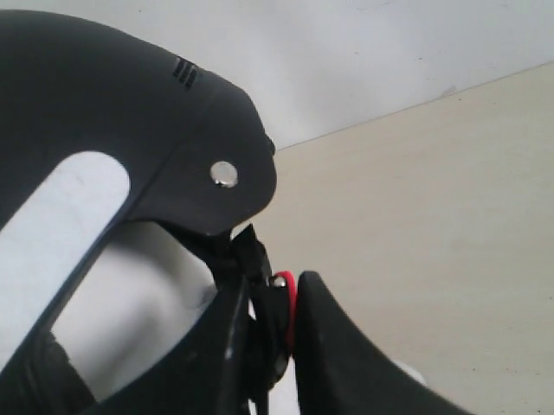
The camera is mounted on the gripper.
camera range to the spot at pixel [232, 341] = 8 cm
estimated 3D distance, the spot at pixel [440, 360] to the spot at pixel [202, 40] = 48 cm
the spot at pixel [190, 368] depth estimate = 7 cm
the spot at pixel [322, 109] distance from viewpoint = 66 cm
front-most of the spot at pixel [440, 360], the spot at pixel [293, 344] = the spot at pixel [293, 344]
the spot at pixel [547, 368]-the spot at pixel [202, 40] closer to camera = the spot at pixel [547, 368]
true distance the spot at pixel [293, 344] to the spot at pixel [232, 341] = 3 cm
